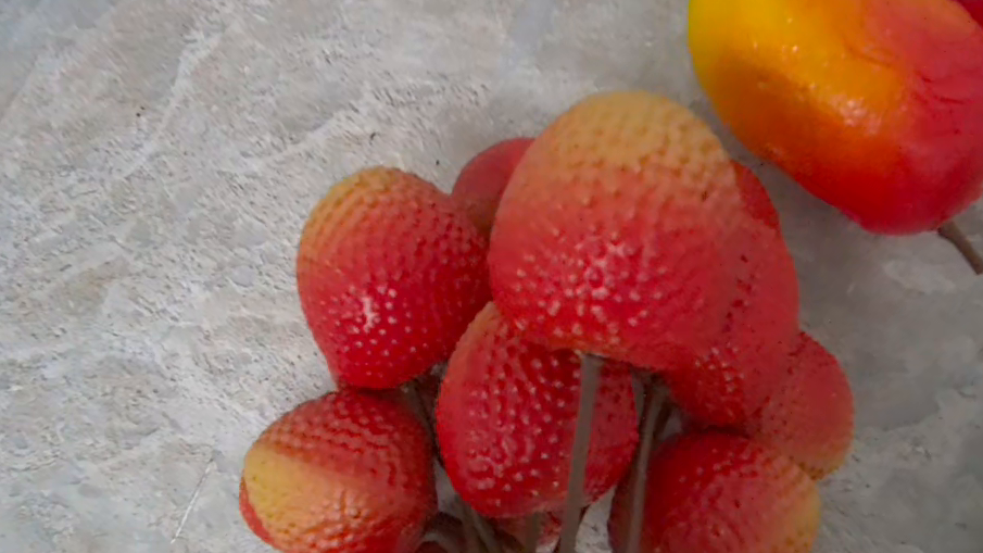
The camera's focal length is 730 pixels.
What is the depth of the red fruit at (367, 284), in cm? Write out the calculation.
Physical size ~ 3.8 cm
Endpoints: (306, 316), (475, 229)
Apparent size = sqrt((475 - 306)**2 + (316 - 229)**2) = 190 px
Distance from the camera = focal length * physical size / apparent size = 730 * 3.8 / 190 = 14.6 cm
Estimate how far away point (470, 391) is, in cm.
13.2
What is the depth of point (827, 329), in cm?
18.5
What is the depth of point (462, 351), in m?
0.14
